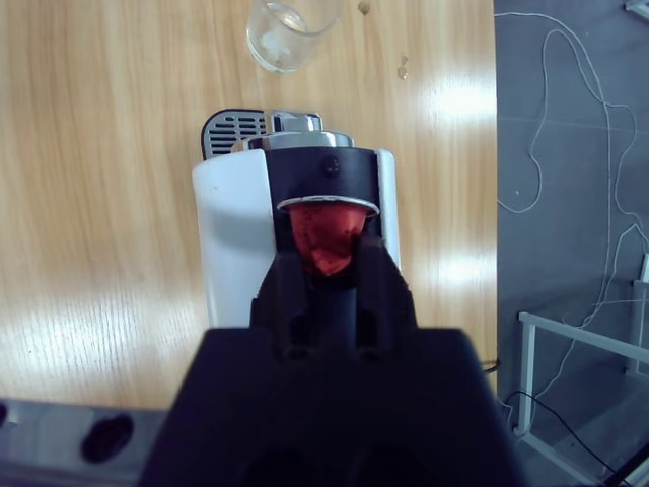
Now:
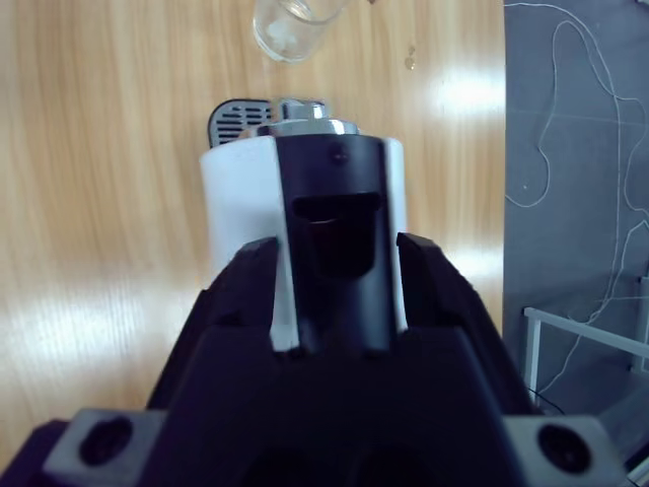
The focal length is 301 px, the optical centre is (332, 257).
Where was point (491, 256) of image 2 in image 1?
[484, 261]
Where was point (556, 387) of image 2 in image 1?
[552, 391]
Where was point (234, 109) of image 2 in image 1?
[228, 118]
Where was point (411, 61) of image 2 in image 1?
[403, 71]
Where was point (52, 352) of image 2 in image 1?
[41, 366]
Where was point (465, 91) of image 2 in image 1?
[458, 100]
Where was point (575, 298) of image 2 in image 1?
[569, 302]
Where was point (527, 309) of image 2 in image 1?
[522, 314]
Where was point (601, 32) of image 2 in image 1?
[590, 40]
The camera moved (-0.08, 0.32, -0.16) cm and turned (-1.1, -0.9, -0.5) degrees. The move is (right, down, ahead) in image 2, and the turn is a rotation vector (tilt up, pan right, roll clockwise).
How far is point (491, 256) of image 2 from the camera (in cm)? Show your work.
Match in image 1: (484, 261)
Lens distortion: small
With the camera's turn undone = (484, 261) rotated by (1.1, 0.9, 0.5) degrees = (490, 257)
Shift in x = 490 - 491 = -1 px, too small to triangulate
Estimated depth ~ 46.5 cm
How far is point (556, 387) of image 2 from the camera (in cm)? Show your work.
Match in image 1: (552, 391)
Lens distortion: small
With the camera's turn undone = (552, 391) rotated by (1.1, 0.9, 0.5) degrees = (556, 388)
Shift in y = 388 - 387 = 1 px, too small to triangulate
Estimated depth ~ 183.1 cm
